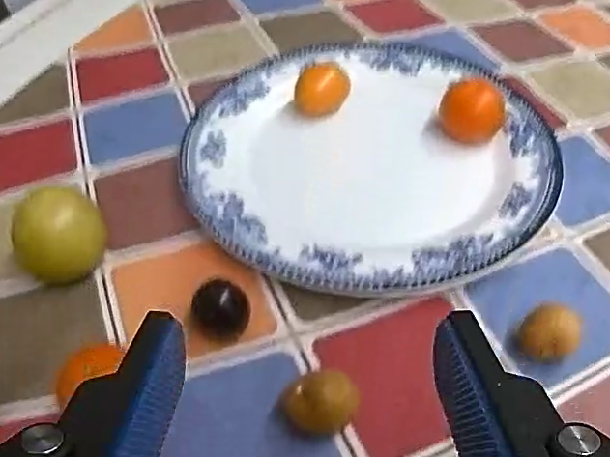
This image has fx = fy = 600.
Between the orange at (474, 103) and the dark round fruit at (221, 308), the tinier object in reality is the dark round fruit.
direction to move the orange at (474, 103) to reach the dark round fruit at (221, 308), left or right: left
Left/right direction to push the dark round fruit at (221, 308) to the tangerine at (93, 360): left.
To reach the horizontal middle of the picture, the yellow-green fruit at (55, 230) must slide right.
In image terms, the vertical direction the tangerine must move to reach the yellow-green fruit at (55, 230) is up.
